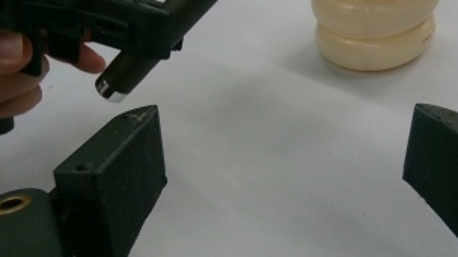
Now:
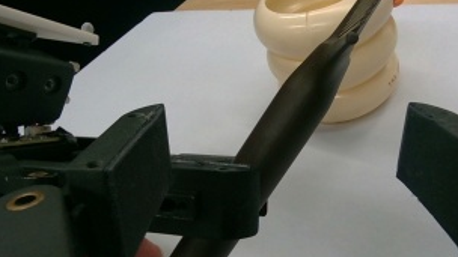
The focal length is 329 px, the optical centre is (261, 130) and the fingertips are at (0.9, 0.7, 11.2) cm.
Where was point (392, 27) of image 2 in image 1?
out of view
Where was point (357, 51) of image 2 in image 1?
[399, 0]
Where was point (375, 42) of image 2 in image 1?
out of view
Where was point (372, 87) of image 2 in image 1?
[406, 41]
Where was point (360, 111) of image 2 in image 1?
[390, 63]
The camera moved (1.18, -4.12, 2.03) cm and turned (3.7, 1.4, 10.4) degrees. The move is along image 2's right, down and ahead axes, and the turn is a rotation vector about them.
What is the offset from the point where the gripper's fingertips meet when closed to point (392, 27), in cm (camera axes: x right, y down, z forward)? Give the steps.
Match in image 1: out of view, so can't triangulate
Depth: about 23.6 cm
Right of the camera = (x - centre x) * depth / focal length = (392 - 261) * 23.6 / 329 = 9.4 cm
Down from the camera = (y - centre y) * depth / focal length = (27 - 130) * 23.6 / 329 = -7.4 cm
From the fingertips = (right, down, depth) - fingertips = (9.4, -7.4, 23.6) - (0.9, 0.7, 11.2) = (8.5, -8.1, 12.4) cm
If I closed now, would that point be between the fingertips? no
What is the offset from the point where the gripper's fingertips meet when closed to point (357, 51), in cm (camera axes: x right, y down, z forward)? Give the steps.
Match in image 1: (399, 0)
Lens distortion: small
With the camera's turn undone = (399, 0) rotated by (-3.7, -1.4, -10.4) degrees = (364, 4)
Shift in y = 4 - 51 = -47 px
Pixels from centre = 4 - 130 = -126 px
Depth = (focal length * move down - pixels from centre * move ahead) / shift = (329 * (-4.12) - (-126) * 2.03) / (-47) = (-1355.48 - (-255.78)) / (-47) = -1099.7 / (-47) = 23.4 cm
Right of the camera = (x - centre x) * depth / focal length = (357 - 261) * 23.4 / 329 = 6.8 cm
Down from the camera = (y - centre y) * depth / focal length = (51 - 130) * 23.4 / 329 = -5.6 cm
From the fingertips = (right, down, depth) - fingertips = (6.8, -5.6, 23.4) - (0.9, 0.7, 11.2) = (5.9, -6.3, 12.2) cm
If I closed now, would that point be between the fingertips? no
